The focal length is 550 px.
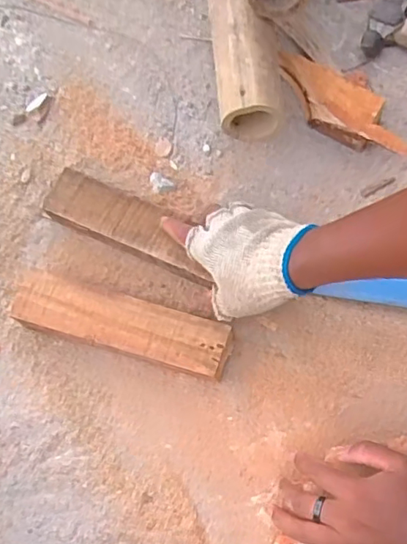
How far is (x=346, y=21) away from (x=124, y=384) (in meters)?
0.523

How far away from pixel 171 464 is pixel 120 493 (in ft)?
0.188

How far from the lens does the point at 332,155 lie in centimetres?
66.1

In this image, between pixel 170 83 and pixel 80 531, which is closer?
pixel 80 531

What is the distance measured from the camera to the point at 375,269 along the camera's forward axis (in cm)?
43.2

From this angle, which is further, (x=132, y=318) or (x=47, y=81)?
(x=47, y=81)

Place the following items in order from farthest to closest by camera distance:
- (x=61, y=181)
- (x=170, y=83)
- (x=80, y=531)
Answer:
(x=170, y=83) > (x=61, y=181) > (x=80, y=531)

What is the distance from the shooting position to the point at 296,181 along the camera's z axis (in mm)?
650

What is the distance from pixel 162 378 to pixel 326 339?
0.586ft

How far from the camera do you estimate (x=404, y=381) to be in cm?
53.8

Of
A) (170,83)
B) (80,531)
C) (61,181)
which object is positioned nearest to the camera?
(80,531)

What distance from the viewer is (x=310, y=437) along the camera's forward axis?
0.535 metres

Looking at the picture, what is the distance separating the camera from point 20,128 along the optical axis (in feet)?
2.391

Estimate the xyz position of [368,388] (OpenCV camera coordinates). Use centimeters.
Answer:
(17.3, 12.3, 54.2)

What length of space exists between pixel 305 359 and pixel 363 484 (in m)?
0.165

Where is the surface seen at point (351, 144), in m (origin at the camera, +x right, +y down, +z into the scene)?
(0.177, -0.146, 0.652)

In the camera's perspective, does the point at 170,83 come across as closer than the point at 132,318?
No

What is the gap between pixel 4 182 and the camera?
2.314ft

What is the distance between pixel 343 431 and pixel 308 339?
0.104 m

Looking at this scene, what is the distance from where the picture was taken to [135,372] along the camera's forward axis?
592 millimetres

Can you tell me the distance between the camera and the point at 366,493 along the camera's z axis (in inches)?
16.66

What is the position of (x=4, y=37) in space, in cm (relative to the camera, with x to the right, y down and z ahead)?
(-23.3, -27.6, 78.3)

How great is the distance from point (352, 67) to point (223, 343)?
1.274ft
